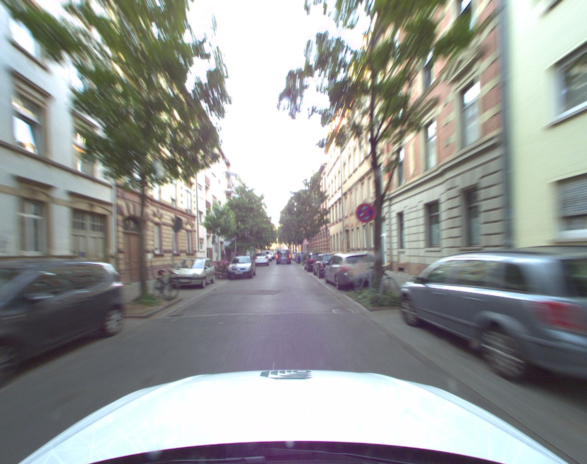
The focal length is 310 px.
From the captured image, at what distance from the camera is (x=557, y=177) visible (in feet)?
25.9

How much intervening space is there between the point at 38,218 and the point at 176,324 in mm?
7504

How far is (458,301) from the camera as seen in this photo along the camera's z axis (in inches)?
175

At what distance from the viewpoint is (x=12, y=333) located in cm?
379

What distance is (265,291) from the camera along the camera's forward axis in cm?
1275

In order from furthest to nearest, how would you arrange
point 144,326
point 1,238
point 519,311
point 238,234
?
point 238,234 > point 1,238 > point 144,326 > point 519,311

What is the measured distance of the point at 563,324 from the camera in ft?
9.90

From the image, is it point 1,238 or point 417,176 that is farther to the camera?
point 417,176

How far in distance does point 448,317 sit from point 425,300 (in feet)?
2.38

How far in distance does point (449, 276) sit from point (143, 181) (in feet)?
29.5

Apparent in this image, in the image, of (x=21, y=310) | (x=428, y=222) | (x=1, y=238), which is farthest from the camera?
(x=428, y=222)

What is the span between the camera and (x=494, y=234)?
991 cm

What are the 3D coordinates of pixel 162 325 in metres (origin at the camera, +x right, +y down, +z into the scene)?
(-3.09, 2.16, 7.05)

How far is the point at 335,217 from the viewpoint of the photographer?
3921 cm

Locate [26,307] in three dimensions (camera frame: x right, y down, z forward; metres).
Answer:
(-3.74, 1.04, 4.13)

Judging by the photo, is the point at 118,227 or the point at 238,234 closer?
the point at 118,227

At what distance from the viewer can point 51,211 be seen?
10.9 m

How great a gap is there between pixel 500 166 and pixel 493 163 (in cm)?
29

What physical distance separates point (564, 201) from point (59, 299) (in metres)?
10.7

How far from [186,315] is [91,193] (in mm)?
8801

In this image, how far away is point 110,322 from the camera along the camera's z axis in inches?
240

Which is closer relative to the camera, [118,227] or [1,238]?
[1,238]

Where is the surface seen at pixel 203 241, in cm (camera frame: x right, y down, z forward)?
(-962, 103, 3257)
